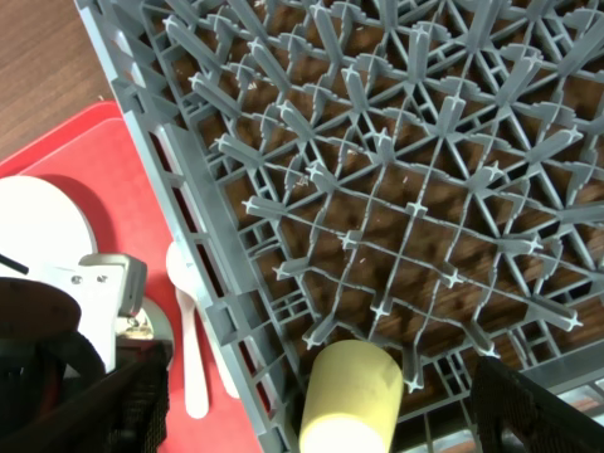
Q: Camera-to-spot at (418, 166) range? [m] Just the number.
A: 0.345
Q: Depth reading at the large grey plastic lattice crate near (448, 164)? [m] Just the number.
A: 0.345
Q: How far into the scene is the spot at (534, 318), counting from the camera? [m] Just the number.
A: 0.314
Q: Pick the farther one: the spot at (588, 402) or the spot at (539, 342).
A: spot at (539, 342)
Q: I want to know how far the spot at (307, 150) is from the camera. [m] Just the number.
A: 0.371
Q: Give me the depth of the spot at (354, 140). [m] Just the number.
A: 0.363
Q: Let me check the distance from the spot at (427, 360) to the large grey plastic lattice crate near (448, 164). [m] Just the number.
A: 0.167
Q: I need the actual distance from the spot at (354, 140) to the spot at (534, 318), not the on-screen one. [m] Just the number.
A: 0.209
